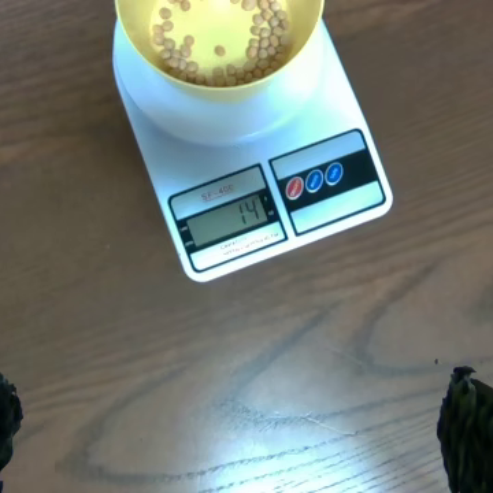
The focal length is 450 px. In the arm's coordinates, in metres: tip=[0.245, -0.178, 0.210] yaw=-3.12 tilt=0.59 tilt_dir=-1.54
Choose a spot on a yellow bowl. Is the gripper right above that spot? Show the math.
Yellow bowl: at (217, 21)
Where the gripper would land: (231, 337)
Gap right in the picture ≈ -0.013 m
Gap up in the picture ≈ 0.207 m
Picture right, in the arm's axes = (cos(yaw), sin(yaw)) = (cos(-3.12), sin(-3.12)) = (-1.000, -0.022)
Picture up, in the arm's axes = (-sin(yaw), cos(yaw)) = (0.022, -1.000)
Move = gap right · picture right + gap up · picture up = -0.013 · (-1.000, -0.022) + 0.207 · (0.022, -1.000) = (0.018, -0.207) m
Target = tip + move = (0.245, -0.178) + (0.018, -0.207) = (0.263, -0.385) m
Distance to move = √(0.018² + (-0.207)²) = 0.208 m
Lined up (within 0.02 m)? 0.208 ≥ 0.02, so no
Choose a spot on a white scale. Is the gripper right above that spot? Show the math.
White scale: at (267, 173)
Where the gripper would land: (231, 337)
Gap right in the picture ≈ 0.023 m
Gap up in the picture ≈ 0.112 m
Picture right, in the arm's axes = (cos(yaw), sin(yaw)) = (cos(-3.12), sin(-3.12)) = (-1.000, -0.022)
Picture up, in the arm's axes = (-sin(yaw), cos(yaw)) = (0.022, -1.000)
Move = gap right · picture right + gap up · picture up = 0.023 · (-1.000, -0.022) + 0.112 · (0.022, -1.000) = (-0.021, -0.113) m
Target = tip + move = (0.245, -0.178) + (-0.021, -0.113) = (0.224, -0.291) m
Distance to move = √((-0.021)² + (-0.113)²) = 0.115 m
Lined up (within 0.02 m)? 0.115 ≥ 0.02, so no
